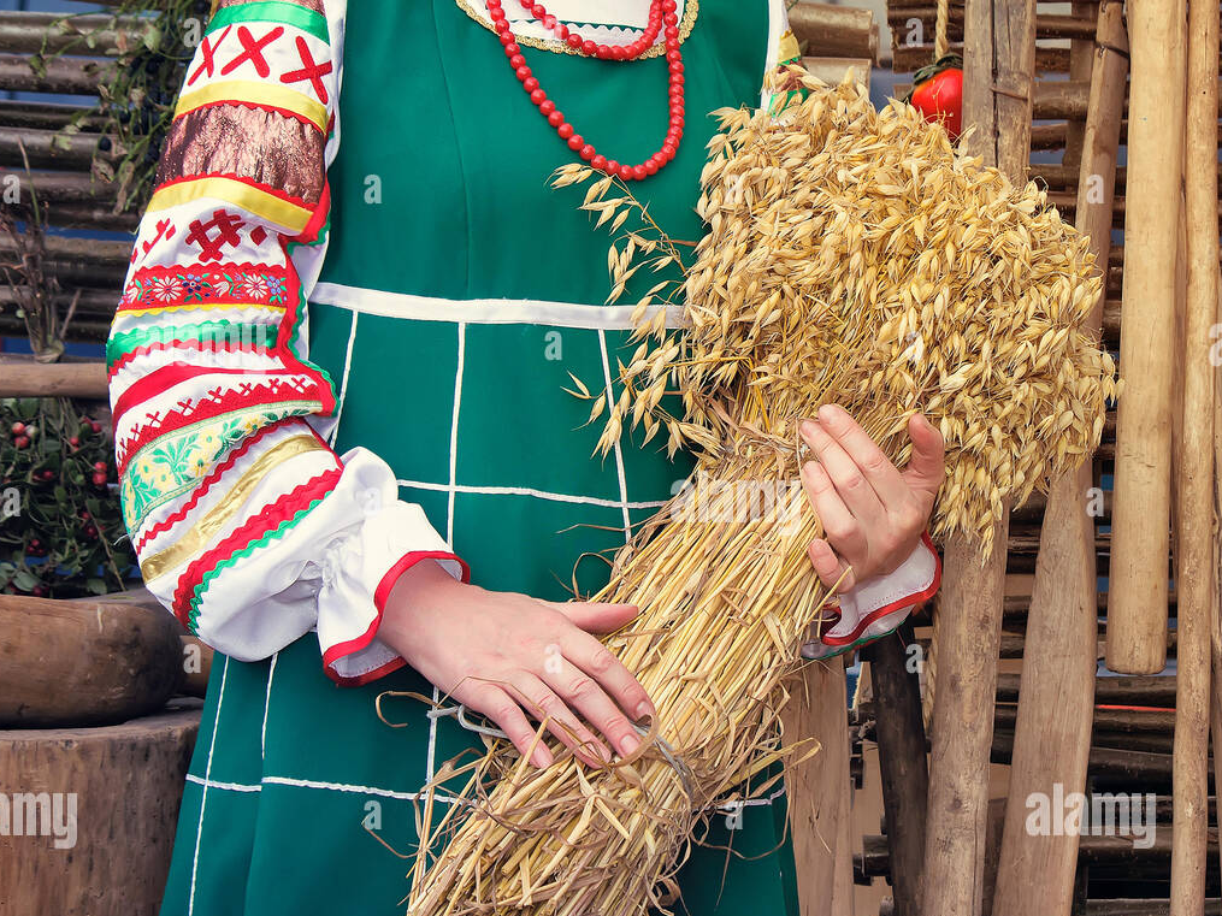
- Is the white cuff of sleeve @ x=371, y=583's width bigger than 6 centimetres?
- Yes
